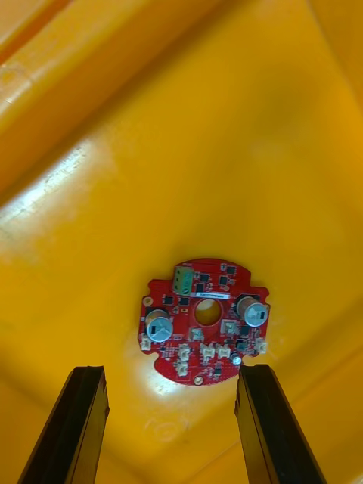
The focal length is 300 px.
Estimate how far from the lens the circuit board is. Tell me briefly.
=> Looks like 8.1 in.
Exceeds 5 in in width: the circuit board? (yes/no)
=> No.
